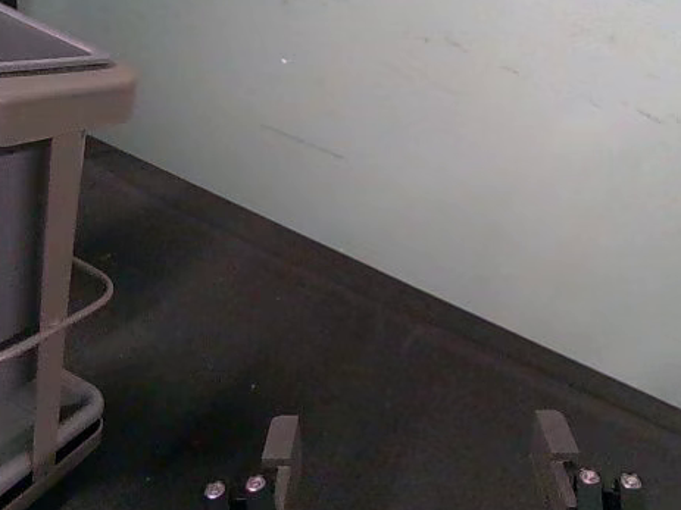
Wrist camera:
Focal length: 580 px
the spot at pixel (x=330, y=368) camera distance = 0.35m
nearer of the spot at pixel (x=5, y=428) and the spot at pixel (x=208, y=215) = the spot at pixel (x=5, y=428)
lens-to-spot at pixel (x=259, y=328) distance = 0.36m
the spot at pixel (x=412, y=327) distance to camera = 0.40m
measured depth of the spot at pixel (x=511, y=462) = 0.32m
